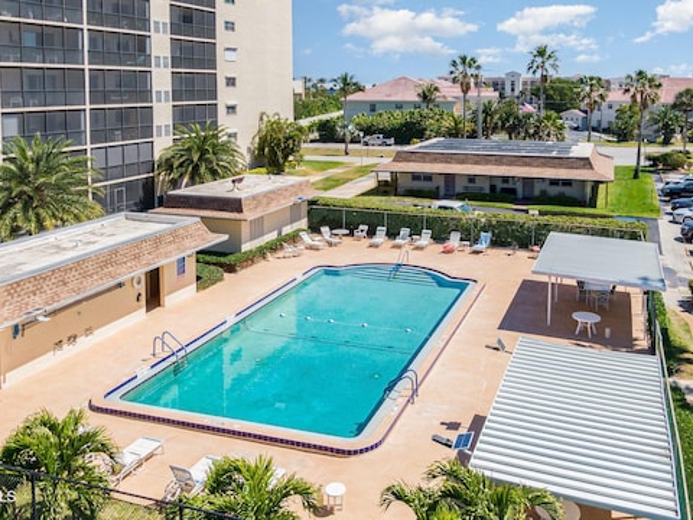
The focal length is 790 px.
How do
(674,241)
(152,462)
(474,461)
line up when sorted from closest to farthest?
(474,461) < (152,462) < (674,241)

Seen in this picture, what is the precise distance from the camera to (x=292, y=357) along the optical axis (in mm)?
25774

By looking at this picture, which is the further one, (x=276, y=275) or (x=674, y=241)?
(x=674, y=241)

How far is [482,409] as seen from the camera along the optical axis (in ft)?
67.8

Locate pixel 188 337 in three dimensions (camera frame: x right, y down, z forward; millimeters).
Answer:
(-5367, 2621, 26445)

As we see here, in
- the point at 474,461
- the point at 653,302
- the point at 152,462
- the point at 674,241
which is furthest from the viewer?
the point at 674,241

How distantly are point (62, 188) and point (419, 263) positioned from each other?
16.5 meters

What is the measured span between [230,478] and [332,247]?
29.7 m

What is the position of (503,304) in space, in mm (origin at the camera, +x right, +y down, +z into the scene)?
(6065, 1708, 30768)

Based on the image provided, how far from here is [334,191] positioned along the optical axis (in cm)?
5855

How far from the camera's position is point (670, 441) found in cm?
1558

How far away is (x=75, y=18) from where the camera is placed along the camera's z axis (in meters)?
40.8

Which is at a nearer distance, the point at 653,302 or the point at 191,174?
the point at 653,302

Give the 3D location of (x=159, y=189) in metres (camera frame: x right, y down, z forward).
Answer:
(-11.63, -4.36, 48.38)

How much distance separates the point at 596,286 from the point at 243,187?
18.9 metres

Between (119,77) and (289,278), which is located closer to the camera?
(289,278)

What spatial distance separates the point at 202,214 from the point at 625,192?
35163 millimetres

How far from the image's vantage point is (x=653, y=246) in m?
31.7

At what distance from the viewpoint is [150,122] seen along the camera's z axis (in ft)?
156

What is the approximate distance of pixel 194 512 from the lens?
1086 cm

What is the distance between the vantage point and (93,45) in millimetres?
42273

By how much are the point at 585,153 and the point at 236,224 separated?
2943 centimetres

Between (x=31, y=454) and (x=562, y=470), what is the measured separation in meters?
9.28
